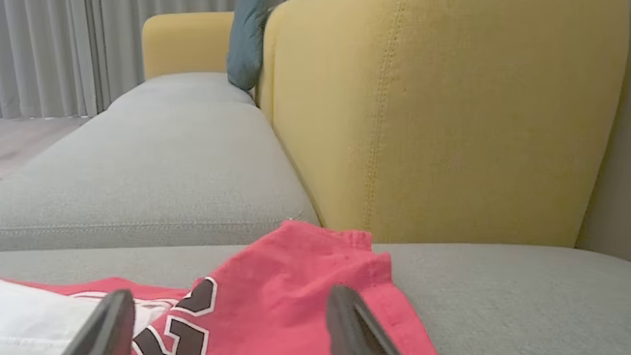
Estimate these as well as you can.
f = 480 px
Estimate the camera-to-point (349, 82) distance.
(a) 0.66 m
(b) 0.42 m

a

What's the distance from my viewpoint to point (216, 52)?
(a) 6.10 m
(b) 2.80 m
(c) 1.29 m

b

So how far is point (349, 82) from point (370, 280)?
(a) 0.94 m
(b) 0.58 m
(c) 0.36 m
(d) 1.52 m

c

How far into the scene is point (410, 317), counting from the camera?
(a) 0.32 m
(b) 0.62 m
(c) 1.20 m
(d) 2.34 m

a

